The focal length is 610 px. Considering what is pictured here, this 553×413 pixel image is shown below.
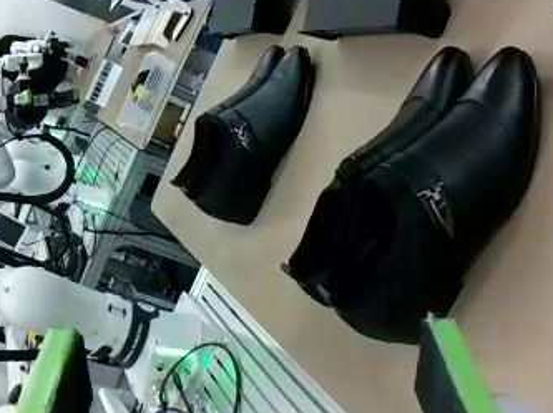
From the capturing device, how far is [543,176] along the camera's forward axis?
1.528 ft

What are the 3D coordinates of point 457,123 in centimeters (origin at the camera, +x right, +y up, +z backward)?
(14.5, 6.5, -46.6)

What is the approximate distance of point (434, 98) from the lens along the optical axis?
0.507 meters

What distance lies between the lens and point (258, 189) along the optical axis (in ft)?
2.526

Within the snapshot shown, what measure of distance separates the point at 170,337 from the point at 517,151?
75.4cm

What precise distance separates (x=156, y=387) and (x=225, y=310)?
0.656 ft

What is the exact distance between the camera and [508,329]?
0.453 meters

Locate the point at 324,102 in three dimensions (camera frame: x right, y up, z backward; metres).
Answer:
(0.061, 0.130, -0.747)

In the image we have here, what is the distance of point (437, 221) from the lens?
45.4 cm

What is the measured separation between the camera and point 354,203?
0.482 metres

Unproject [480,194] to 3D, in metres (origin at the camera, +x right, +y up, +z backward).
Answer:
(0.159, 0.008, -0.453)

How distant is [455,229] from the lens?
457mm

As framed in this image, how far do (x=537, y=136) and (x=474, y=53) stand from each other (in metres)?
0.132

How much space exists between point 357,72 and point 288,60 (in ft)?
0.318

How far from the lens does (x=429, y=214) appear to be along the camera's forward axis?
0.453 metres

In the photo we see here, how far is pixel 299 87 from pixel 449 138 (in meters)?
0.313

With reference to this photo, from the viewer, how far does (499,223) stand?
47.2cm

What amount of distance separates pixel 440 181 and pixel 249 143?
0.321m
